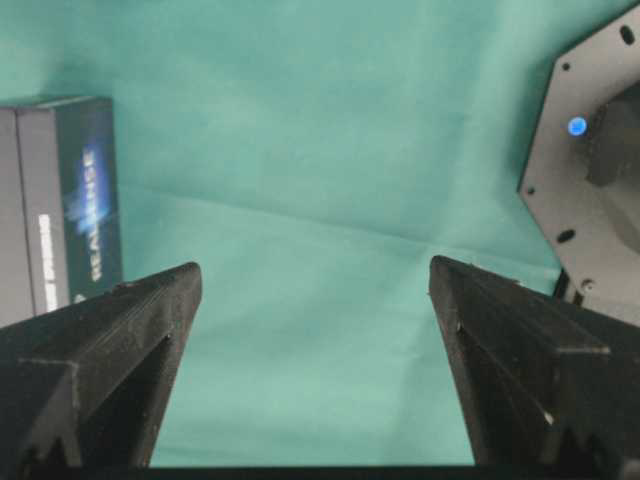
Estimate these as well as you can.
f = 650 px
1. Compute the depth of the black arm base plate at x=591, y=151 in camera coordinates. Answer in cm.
~40.1 centimetres
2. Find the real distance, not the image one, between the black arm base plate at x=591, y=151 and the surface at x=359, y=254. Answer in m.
~0.162 metres
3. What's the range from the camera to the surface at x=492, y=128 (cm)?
~42.4 centimetres
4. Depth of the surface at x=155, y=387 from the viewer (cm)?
~13.3 centimetres
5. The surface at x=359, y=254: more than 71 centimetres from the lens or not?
no
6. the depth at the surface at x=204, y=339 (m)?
~0.477 metres
